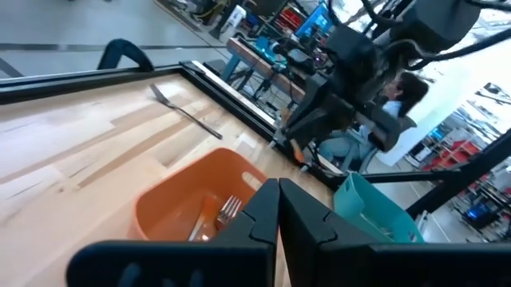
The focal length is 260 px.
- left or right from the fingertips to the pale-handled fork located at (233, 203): left
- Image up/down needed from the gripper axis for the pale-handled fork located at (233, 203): down
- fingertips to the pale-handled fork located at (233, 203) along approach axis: 23 centimeters
